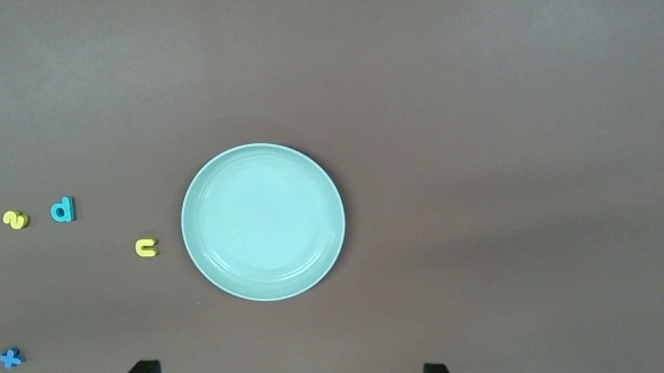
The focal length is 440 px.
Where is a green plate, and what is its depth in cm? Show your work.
Location: (262, 222)
Edges: (206, 164), (321, 279)
Size in pixels = √((321 - 206)² + (279 - 164)²) = 163 px
Actual size ≈ 19.8 cm
Depth = focal length · actual size / size in pixels = 440 · 19.8 / 163 = 53.4 cm
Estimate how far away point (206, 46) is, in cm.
51.3
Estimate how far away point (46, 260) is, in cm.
57.5
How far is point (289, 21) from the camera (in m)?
0.51
